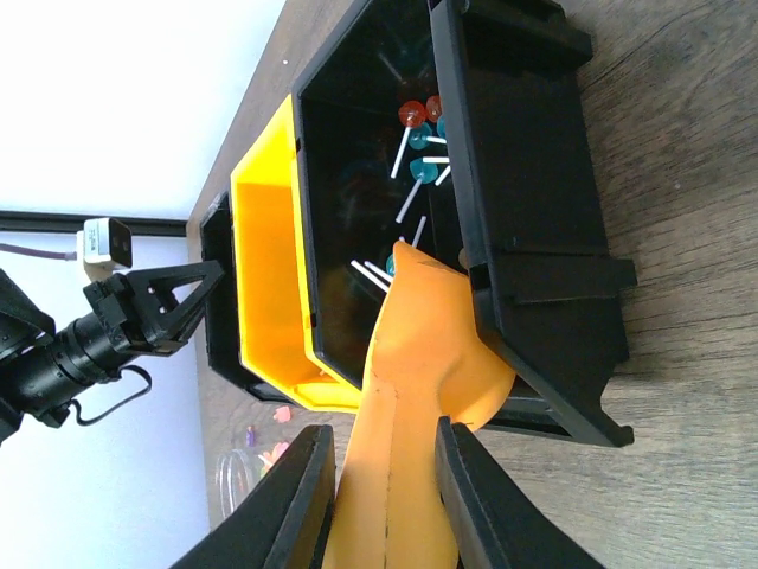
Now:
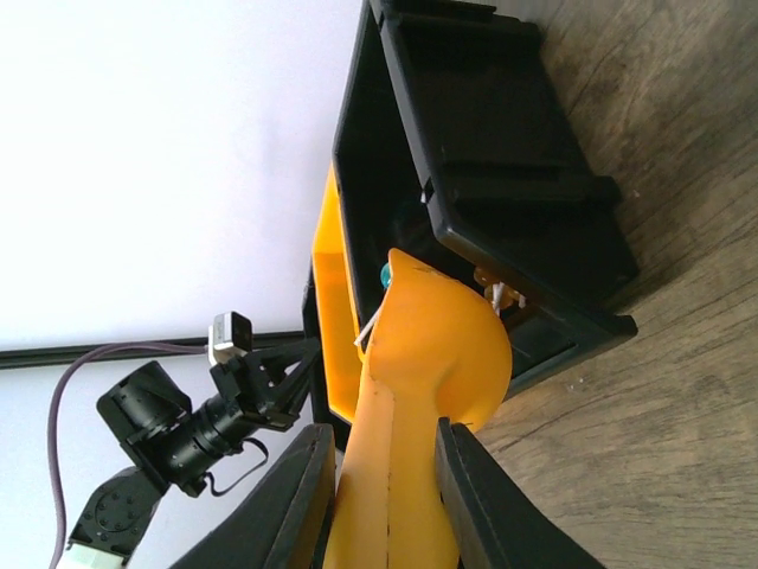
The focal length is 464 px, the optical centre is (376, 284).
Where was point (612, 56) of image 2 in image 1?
[693, 18]
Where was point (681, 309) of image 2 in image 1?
[696, 313]
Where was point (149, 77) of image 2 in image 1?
out of view
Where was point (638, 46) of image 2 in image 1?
[733, 17]
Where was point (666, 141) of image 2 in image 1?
[733, 138]
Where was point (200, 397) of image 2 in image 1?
[49, 283]
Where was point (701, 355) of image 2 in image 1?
[706, 360]
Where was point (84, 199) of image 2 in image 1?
out of view
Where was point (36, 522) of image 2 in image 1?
out of view
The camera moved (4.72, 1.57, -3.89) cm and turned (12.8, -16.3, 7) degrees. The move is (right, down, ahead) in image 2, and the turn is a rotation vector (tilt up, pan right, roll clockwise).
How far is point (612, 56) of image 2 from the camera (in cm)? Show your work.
Same point in image 1: (693, 18)
Lens distortion: small
Corrected for the turn = (693, 18) rotated by (-12.8, 16.3, -7) degrees = (841, 46)
Parallax in x = 841 − 612 = 229 px
Pixels from centre = 841 − 376 = 465 px
Depth = (focal length × move right − pixels from centre × move ahead) ÷ parallax = (464 × 4.72 − 465 × (-3.89)) ÷ 229 = (2190.08 − (-1808.85)) ÷ 229 = 3998.93 ÷ 229 = 17.5 cm
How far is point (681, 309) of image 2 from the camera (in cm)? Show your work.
Same point in image 1: (696, 313)
Lens distortion: small
Corrected for the turn = (696, 313) rotated by (-12.8, 16.3, -7) degrees = (975, 383)
Parallax in x = 975 − 681 = 294 px
Pixels from centre = 975 − 376 = 599 px
Depth = (focal length × move right − pixels from centre × move ahead) ÷ parallax = (464 × 4.72 − 599 × (-3.89)) ÷ 294 = (2190.08 − (-2330.11)) ÷ 294 = 4520.19 ÷ 294 = 15.4 cm
